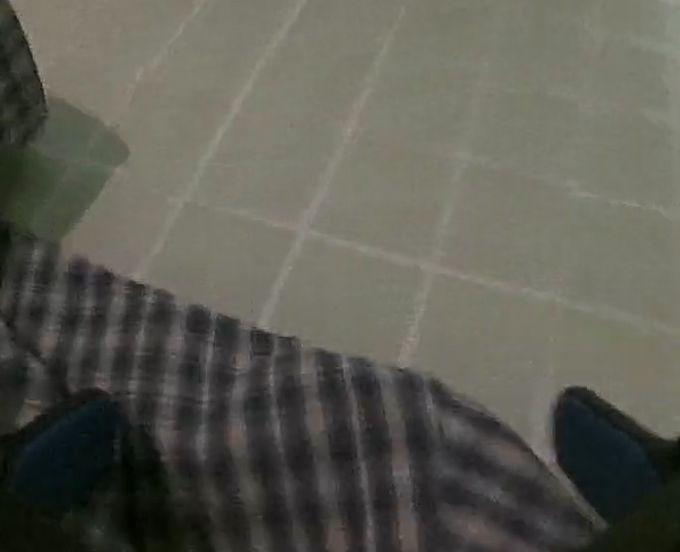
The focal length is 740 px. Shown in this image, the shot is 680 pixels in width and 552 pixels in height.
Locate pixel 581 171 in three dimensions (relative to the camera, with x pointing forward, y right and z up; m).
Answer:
(0.229, 0.078, 0.033)

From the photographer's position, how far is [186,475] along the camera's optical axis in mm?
161

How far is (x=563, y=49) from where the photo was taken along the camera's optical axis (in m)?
0.26

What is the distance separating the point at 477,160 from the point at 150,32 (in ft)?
0.41

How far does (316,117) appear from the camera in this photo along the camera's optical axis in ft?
0.76

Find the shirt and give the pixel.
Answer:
(285, 437)

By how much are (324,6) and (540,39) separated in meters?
0.08

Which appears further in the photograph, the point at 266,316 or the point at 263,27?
the point at 263,27

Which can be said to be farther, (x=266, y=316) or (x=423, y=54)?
(x=423, y=54)

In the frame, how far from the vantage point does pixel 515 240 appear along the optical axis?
0.688 ft

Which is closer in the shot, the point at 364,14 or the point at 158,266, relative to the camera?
the point at 158,266

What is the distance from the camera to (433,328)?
190 mm

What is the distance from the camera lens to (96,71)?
0.770ft

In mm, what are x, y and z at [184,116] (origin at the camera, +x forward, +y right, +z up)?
(226, -49, 50)

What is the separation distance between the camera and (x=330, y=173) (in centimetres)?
21.8

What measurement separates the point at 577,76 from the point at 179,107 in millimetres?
143

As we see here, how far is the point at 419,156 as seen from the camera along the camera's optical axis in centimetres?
22.6

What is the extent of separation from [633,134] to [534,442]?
0.409 ft
